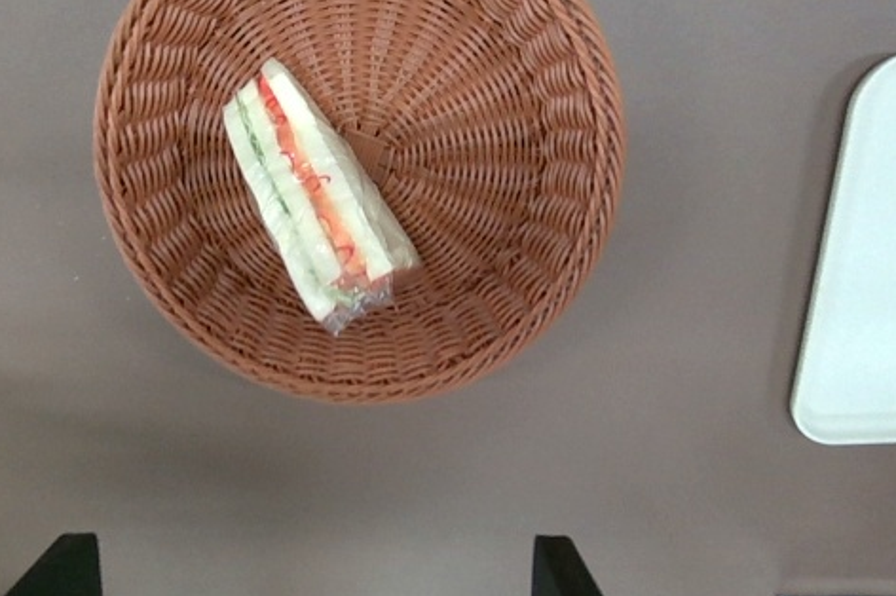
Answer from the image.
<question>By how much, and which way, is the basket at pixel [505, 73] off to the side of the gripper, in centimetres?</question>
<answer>Should be 9 centimetres right.</answer>
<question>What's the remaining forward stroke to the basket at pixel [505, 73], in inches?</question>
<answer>Approx. 11 inches.</answer>
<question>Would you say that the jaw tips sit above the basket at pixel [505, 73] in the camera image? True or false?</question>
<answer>False.</answer>
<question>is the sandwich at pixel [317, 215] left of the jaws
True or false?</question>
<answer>true</answer>
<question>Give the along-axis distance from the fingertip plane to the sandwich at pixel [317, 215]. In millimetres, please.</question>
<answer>Still 219 millimetres.</answer>
